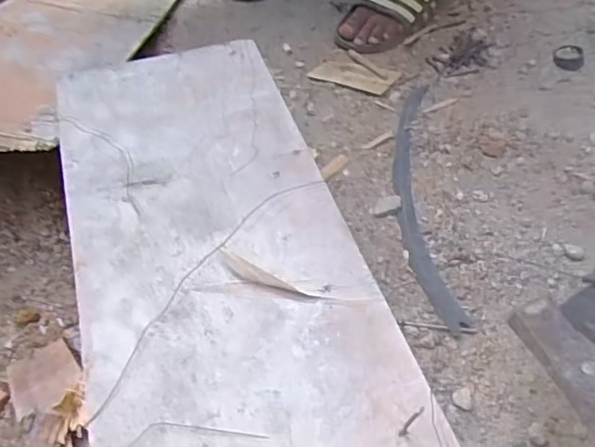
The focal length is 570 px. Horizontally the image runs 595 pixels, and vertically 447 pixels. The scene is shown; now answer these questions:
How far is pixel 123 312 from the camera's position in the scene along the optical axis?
46.9 cm

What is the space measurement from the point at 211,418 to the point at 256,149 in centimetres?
27.6

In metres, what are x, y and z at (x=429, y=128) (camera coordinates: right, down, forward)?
(0.170, -0.123, 0.733)

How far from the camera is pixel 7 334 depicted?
605mm

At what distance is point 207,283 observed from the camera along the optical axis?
0.48 m

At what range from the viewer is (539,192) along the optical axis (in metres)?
0.64

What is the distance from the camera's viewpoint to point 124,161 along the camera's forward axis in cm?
58.1

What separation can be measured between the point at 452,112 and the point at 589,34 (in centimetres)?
24.4

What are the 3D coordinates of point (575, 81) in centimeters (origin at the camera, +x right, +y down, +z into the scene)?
(36.8, -18.8, 75.4)

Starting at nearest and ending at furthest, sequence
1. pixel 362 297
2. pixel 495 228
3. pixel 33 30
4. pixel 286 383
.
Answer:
pixel 286 383, pixel 362 297, pixel 495 228, pixel 33 30

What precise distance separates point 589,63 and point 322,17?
16.64 inches

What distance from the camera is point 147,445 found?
0.40 metres

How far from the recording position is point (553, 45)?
0.81 metres

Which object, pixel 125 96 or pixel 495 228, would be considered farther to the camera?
pixel 125 96

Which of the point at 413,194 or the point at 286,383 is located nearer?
the point at 286,383

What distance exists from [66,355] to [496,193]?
1.562ft

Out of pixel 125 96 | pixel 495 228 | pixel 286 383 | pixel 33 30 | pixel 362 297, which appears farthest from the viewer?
pixel 33 30

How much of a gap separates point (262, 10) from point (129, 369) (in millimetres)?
769

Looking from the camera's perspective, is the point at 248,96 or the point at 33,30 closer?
the point at 248,96

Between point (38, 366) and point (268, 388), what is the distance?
0.787 feet

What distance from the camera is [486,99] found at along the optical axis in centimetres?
76.0

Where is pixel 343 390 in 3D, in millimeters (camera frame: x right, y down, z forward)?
(34, 123, 418)

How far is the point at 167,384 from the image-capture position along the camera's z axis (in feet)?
1.40
